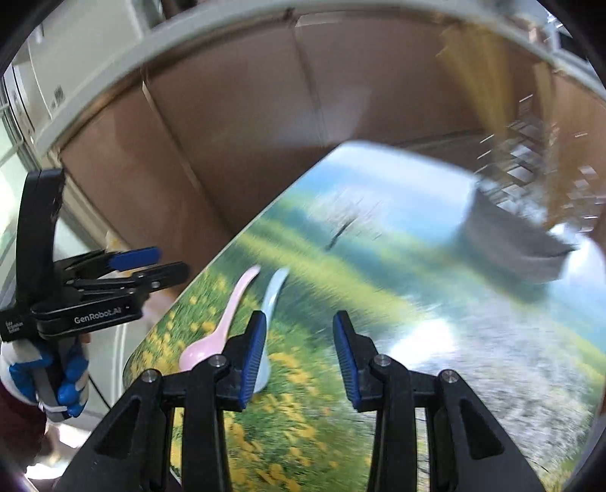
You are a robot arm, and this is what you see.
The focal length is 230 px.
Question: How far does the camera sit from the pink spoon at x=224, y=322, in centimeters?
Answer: 23.0 cm.

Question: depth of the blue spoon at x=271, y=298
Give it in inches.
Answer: Approximately 9.2 in.

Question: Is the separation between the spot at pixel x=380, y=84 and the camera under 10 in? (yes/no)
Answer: no

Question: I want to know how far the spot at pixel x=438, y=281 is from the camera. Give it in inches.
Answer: Roughly 8.2 in.

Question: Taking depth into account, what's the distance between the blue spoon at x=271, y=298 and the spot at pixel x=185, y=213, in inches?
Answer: Straight line: 13.0 in.

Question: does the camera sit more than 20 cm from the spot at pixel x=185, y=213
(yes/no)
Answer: yes

